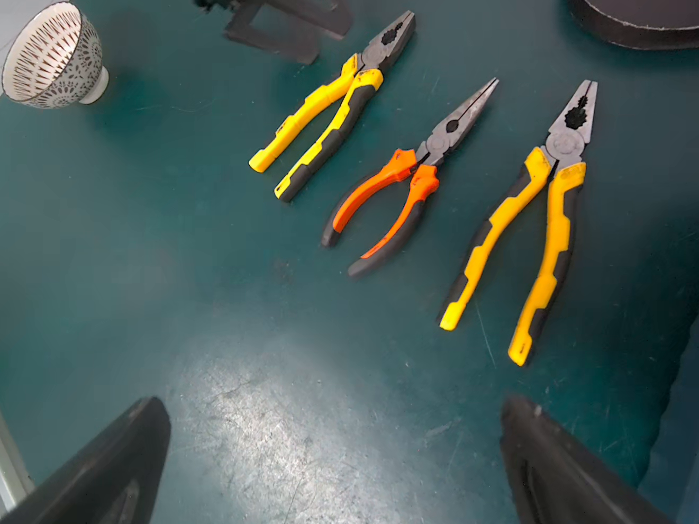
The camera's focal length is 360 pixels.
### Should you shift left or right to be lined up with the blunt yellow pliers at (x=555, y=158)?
Should be right.

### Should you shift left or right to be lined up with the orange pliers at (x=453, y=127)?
Should be right.

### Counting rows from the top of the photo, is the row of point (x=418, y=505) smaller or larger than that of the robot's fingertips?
The row number is larger for point (x=418, y=505).

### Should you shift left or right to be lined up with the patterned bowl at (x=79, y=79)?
Should be left.

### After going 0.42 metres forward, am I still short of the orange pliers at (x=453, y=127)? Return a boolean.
false

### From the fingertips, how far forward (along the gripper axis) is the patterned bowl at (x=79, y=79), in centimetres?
Around 33.7 centimetres to go.

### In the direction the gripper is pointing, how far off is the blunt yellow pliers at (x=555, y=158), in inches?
Close to 6.3 inches.

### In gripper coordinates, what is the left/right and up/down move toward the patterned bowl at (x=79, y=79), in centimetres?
You'd move 26.8 centimetres left and 4.5 centimetres up.

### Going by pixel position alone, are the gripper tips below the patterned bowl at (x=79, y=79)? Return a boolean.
True.

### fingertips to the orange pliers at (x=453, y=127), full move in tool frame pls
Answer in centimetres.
Move 8.9 centimetres right, 2.8 centimetres up and 20.3 centimetres forward.

